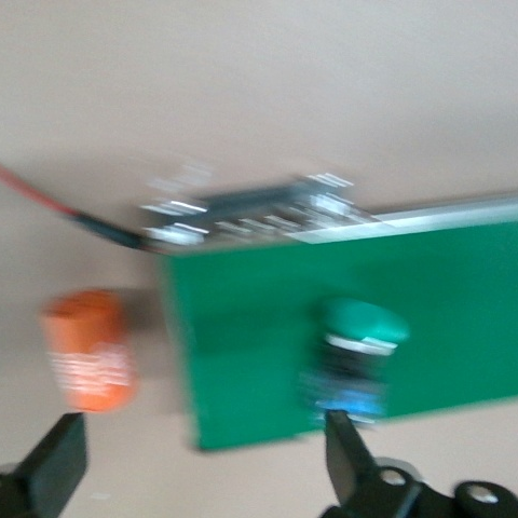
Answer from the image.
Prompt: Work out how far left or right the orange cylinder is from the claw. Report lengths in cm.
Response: Left: 9.1 cm

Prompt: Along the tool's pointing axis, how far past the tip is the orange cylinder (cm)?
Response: Around 11.6 cm

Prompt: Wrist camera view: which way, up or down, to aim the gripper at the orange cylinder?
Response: Up

